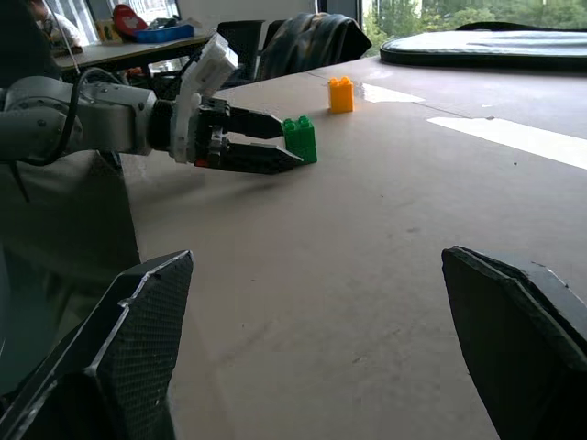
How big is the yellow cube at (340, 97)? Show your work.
True span: about 4.8 cm
Endpoints: (340, 78), (340, 113)
Apparent span = 113 - 78 = 35 px
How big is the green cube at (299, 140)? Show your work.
True span: about 4.2 cm
Endpoints: (298, 118), (301, 159)
Apparent span = sqrt((301 - 298)^2 + (159 - 118)^2) = 41 px
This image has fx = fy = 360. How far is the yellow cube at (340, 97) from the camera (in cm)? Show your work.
Distance = focal length * true span / apparent span = 360 * 4.8 / 35 = 49.4 cm
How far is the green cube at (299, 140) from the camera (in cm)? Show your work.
Distance = focal length * true span / apparent span = 360 * 4.2 / 41 = 36.9 cm
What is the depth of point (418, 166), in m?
0.341
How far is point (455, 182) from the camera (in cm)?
30.7
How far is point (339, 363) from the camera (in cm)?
17.9
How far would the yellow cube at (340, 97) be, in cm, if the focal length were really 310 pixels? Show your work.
Distance = focal length * true span / apparent span = 310 * 4.8 / 35 = 42.5 cm
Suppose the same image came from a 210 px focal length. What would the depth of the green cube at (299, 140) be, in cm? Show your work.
Distance = focal length * true span / apparent span = 210 * 4.2 / 41 = 21.5 cm
